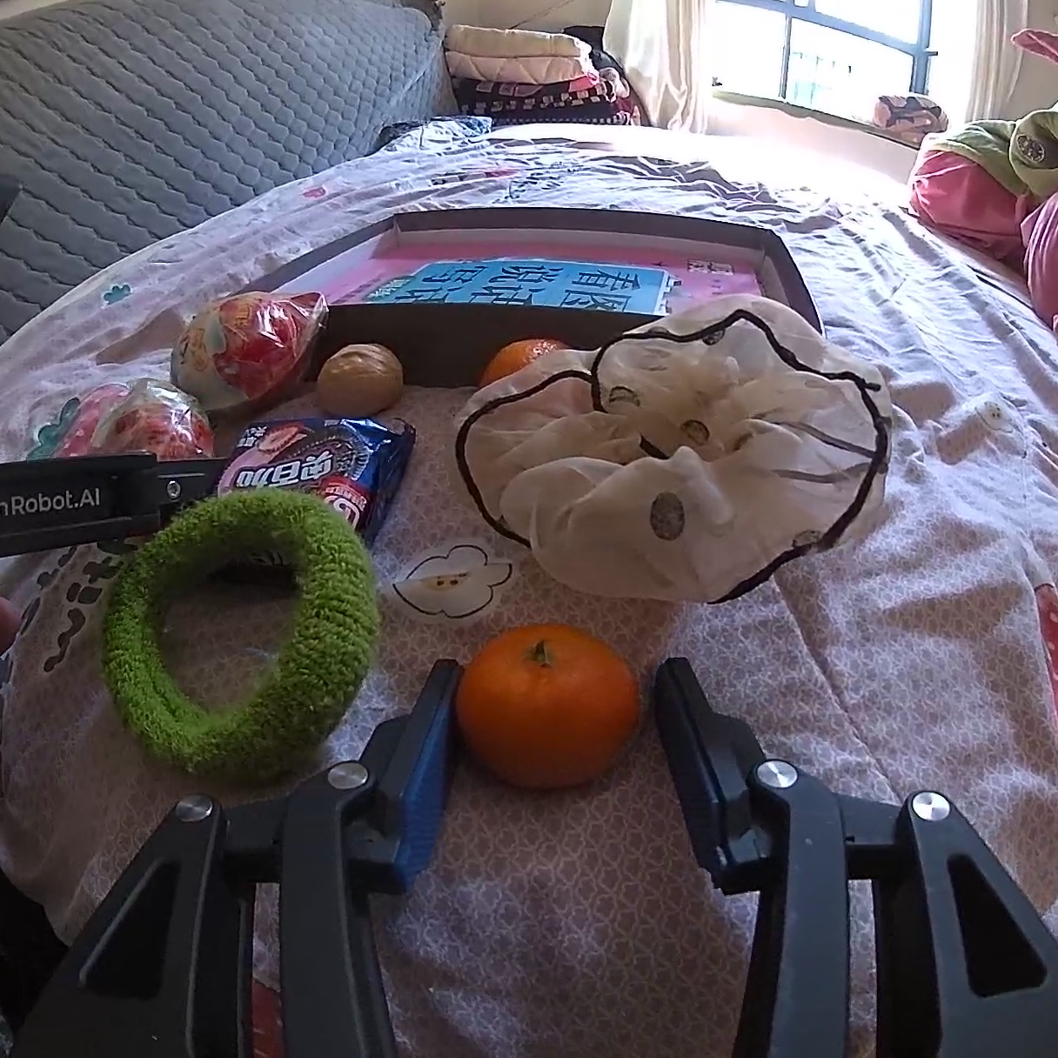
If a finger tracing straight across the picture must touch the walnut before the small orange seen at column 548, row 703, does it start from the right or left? Left
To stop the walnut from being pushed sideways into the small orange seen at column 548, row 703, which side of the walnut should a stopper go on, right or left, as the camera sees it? Right
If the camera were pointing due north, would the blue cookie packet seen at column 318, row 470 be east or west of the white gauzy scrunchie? West
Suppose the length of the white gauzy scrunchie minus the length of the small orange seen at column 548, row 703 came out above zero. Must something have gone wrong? No
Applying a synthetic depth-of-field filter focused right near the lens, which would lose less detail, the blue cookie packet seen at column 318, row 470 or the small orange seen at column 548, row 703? The small orange
